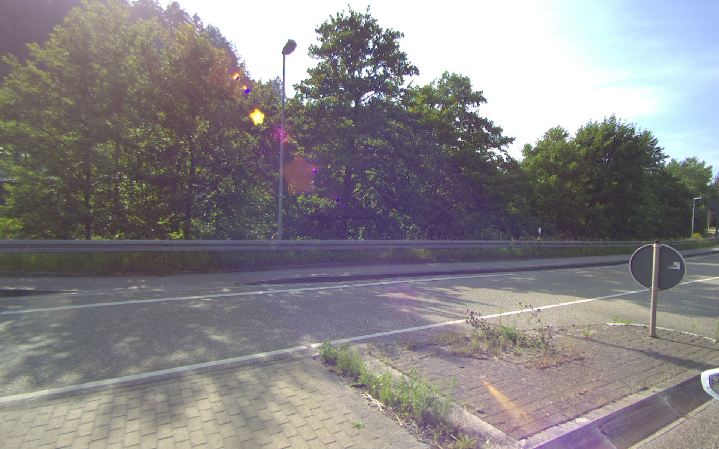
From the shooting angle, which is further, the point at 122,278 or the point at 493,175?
the point at 493,175

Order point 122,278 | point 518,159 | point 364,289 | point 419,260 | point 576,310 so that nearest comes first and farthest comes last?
1. point 576,310
2. point 364,289
3. point 122,278
4. point 419,260
5. point 518,159

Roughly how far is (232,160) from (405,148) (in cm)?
891

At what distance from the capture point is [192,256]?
10.7 metres

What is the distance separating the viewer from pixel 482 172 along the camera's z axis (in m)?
22.2

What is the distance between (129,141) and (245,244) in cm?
466

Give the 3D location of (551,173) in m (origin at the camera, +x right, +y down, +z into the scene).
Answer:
(13.35, -3.62, 26.04)

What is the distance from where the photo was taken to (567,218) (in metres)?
25.9

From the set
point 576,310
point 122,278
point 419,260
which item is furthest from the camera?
point 419,260

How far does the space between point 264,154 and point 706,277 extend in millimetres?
15679

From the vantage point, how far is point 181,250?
431 inches

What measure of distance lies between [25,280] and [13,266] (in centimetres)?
116

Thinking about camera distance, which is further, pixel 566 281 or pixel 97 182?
pixel 97 182

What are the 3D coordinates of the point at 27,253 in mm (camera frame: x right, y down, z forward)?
(-8508, 648, 9385)

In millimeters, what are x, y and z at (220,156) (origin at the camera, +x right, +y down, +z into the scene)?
(-4640, -2237, 12057)

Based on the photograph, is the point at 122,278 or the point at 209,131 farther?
the point at 209,131

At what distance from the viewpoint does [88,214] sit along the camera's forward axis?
1154 cm

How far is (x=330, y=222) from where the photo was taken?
17.3 m

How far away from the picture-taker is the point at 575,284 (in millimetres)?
10046

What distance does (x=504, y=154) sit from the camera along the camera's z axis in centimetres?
2733

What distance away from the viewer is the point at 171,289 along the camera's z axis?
7.94 metres

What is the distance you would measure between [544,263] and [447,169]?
1012 cm

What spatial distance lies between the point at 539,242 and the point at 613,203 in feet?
54.4
